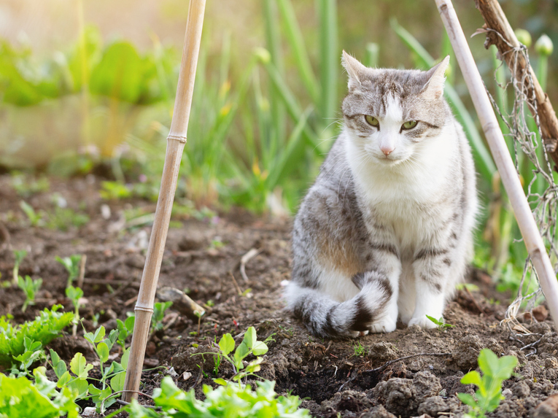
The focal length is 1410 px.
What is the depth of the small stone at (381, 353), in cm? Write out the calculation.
Endpoints: (367, 352), (397, 351)
Actual span ≈ 3.0 cm
Span in pixels = √((397 - 367)² + (352 - 351)²) = 30 px
Depth = focal length · actual span / span in pixels = 1410 · 3.0 / 30 = 141.0 cm
